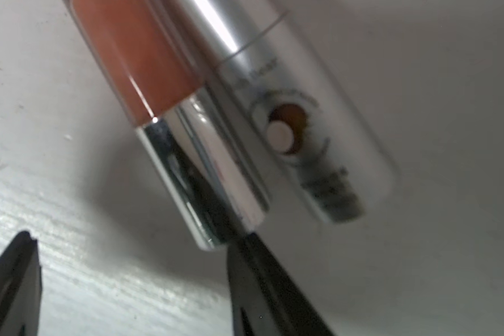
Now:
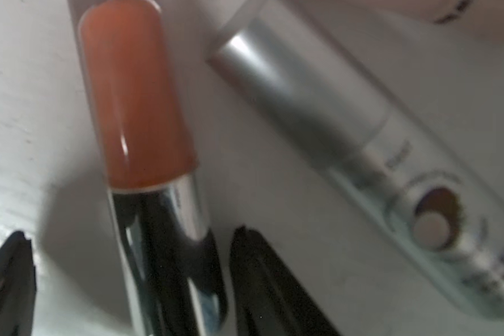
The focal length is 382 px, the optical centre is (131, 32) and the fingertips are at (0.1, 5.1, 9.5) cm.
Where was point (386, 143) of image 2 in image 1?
[258, 54]
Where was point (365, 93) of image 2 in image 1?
[259, 4]
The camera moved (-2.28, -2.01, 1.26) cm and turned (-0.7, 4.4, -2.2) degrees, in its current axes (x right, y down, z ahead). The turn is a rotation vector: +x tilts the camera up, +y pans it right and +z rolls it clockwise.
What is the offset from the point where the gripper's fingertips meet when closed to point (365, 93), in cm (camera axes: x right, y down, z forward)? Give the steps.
Same point in image 1: (259, 4)
Lens distortion: small
Without the rotation = (259, 4) rotated by (0.7, -4.4, 2.2) degrees = (228, 4)
Disparity in x = 228 - 365 = -137 px
Pixels from centre = 228 - 131 = 97 px
Depth = (focal length · move right - pixels from centre · move ahead) / disparity = (382 · (-2.28) - 97 · 1.26) / (-137) = (-870.96 - 122.22) / (-137) = -993.18 / (-137) = 7.2 cm
Right of the camera = (x - centre x) · depth / focal length = (365 - 131) · 7.2 / 382 = 4.4 cm
Down from the camera = (y - centre y) · depth / focal length = (93 - 32) · 7.2 / 382 = 1.1 cm
From the fingertips = (right, down, depth) - fingertips = (4.4, 1.1, 7.2) - (0.1, 5.1, 9.5) = (4.3, -4.0, -2.3) cm
Between the fingers? no
